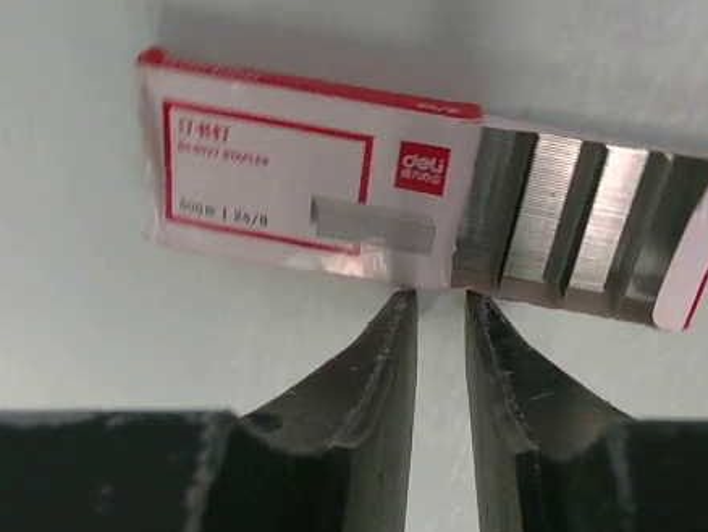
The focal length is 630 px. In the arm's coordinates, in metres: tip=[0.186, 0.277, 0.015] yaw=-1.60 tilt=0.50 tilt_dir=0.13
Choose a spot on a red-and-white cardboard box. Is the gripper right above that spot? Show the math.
Red-and-white cardboard box: at (309, 168)
Where the gripper would land: (440, 307)
Gap right in the picture ≈ -0.024 m
Gap up in the picture ≈ 0.037 m
Picture right, in the arm's axes = (cos(yaw), sin(yaw)) = (cos(-1.60), sin(-1.60)) = (-0.029, -1.000)
Picture up, in the arm's axes = (-sin(yaw), cos(yaw)) = (1.000, -0.029)
Move = gap right × picture right + gap up × picture up = -0.024 × (-0.029, -1.000) + 0.037 × (1.000, -0.029) = (0.038, 0.023) m
Goal = tip + move = (0.186, 0.277) + (0.038, 0.023) = (0.224, 0.300) m
Length of the move = √(0.038² + 0.023²) = 0.044 m
Lined up (within 0.02 m)? 0.044 ≥ 0.02, so no
